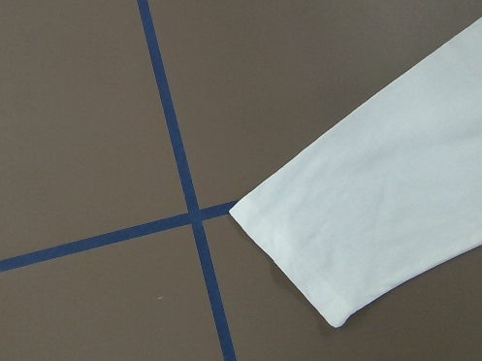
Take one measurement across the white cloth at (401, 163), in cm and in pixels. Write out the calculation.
Physical span ≈ 14.6 cm
Opposite edges: (360, 106), (464, 250)
Span in the image = √((464 − 360)² + (250 − 106)²) = 178 px
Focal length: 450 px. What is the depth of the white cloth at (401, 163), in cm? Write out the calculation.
Depth = focal length × physical span ÷ span in the image = 450 × 14.6 ÷ 178 = 36.9 cm
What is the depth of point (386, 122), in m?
0.39
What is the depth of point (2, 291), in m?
0.40
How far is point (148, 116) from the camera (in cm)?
41.3
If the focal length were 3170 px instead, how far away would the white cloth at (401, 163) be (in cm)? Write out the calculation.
Depth = focal length × physical span ÷ span in the image = 3170 × 14.6 ÷ 178 = 260.0 cm
